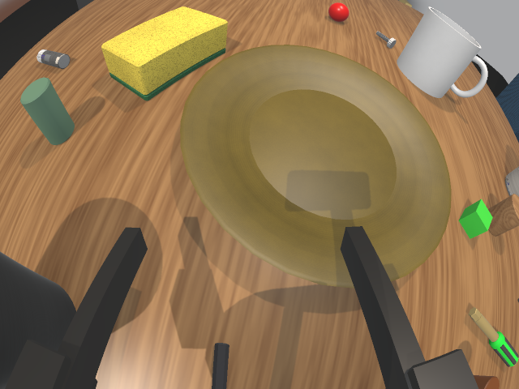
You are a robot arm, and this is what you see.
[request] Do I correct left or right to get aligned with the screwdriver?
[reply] right
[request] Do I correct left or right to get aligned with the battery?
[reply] left
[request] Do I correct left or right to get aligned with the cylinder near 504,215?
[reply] right
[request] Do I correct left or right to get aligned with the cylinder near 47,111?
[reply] left
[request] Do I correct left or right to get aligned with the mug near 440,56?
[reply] right
